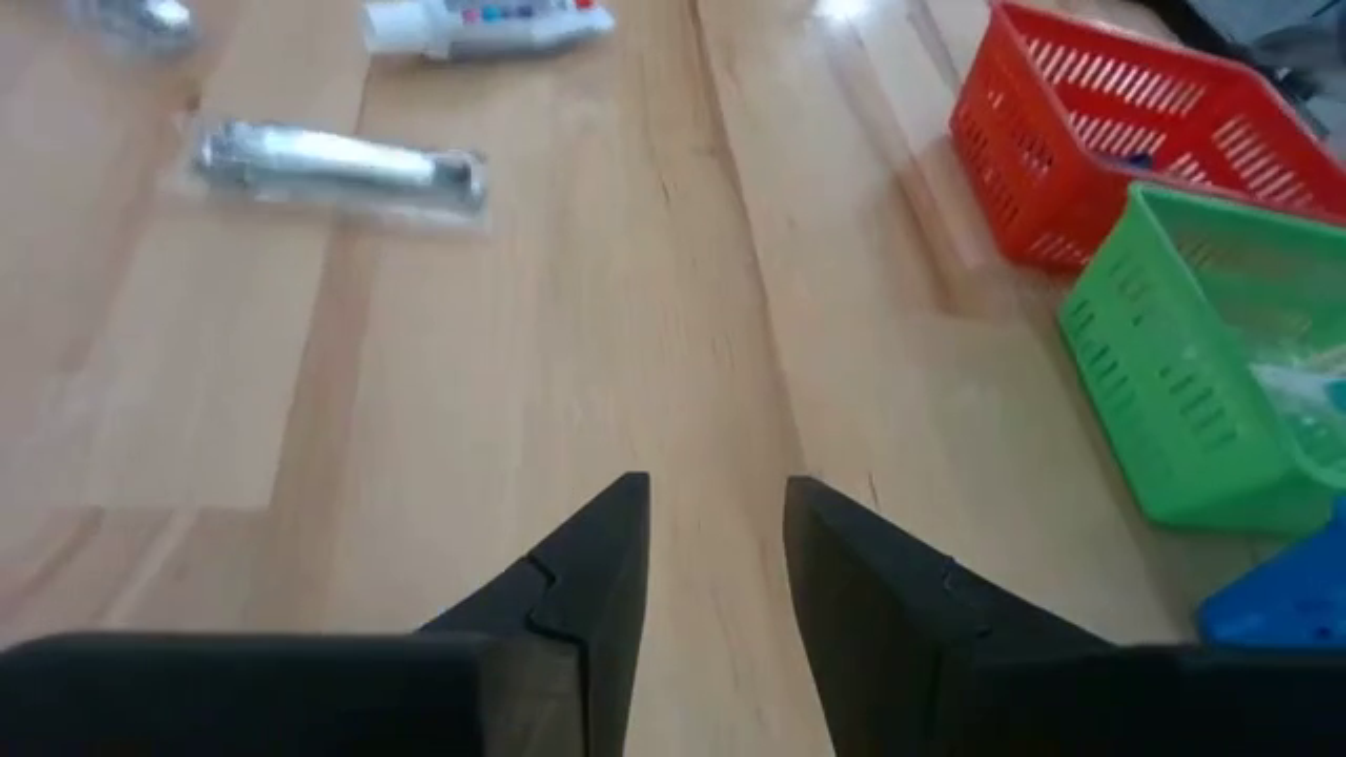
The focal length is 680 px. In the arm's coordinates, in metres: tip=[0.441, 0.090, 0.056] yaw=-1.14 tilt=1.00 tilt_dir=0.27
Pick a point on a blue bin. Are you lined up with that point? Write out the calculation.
Blue bin: at (1277, 608)
Where the gripper would land if it went straight down: (644, 623)
Error right in the picture ≈ 0.168 m
Error up in the picture ≈ 0.008 m
Picture right, in the arm's axes = (cos(yaw), sin(yaw)) = (cos(-1.14), sin(-1.14)) = (0.418, -0.909)
Picture up, in the arm's axes = (-sin(yaw), cos(yaw)) = (0.909, 0.418)
Move = error right × picture right + error up × picture up = 0.168 × (0.418, -0.909) + 0.008 × (0.909, 0.418) = (0.077, -0.149) m
New position = tip + move = (0.441, 0.090) + (0.077, -0.149) = (0.518, -0.059) m
Distance to move = √(0.077² + (-0.149)²) = 0.168 m
Lined up (within 0.02 m)? 0.168 ≥ 0.02, so no
